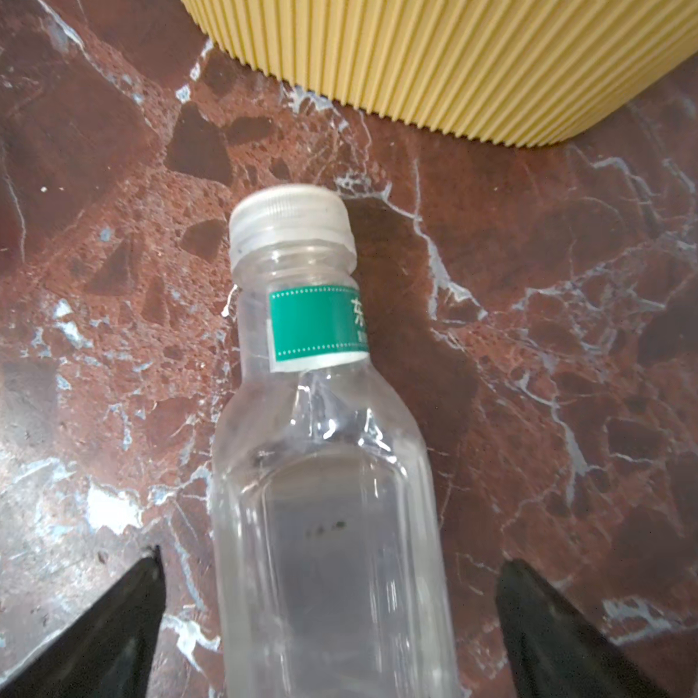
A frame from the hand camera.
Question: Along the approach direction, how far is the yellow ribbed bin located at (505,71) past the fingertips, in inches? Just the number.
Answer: 3.2

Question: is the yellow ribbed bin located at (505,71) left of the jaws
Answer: no

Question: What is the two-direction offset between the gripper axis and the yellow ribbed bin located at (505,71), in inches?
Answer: 2.2 to the right, 4.1 up

